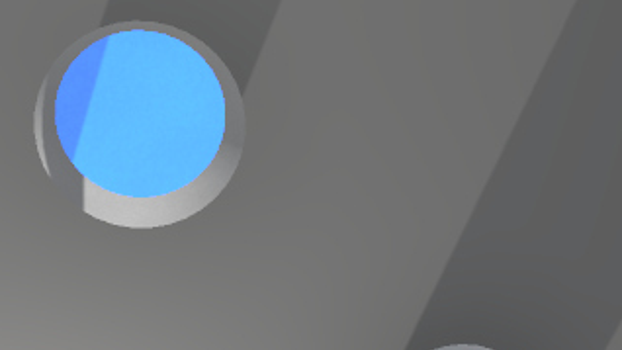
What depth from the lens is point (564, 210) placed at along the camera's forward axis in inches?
10.36

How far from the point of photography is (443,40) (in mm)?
255

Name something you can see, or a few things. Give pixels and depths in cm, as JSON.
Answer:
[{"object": "bottle", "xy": [139, 124], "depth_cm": 14.4}]

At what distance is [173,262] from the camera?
23.7 centimetres

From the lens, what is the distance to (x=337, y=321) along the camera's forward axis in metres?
0.25
